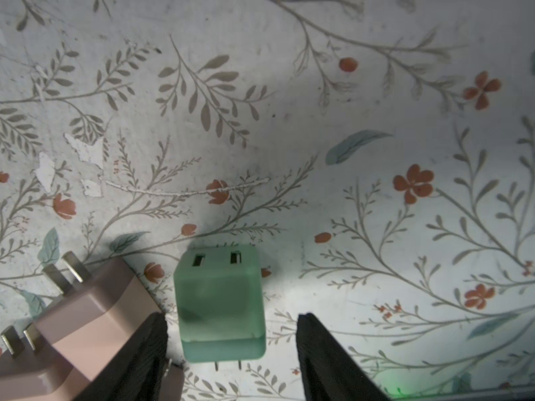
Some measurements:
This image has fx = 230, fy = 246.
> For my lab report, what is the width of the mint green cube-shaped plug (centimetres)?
Best guess: 3.9cm.
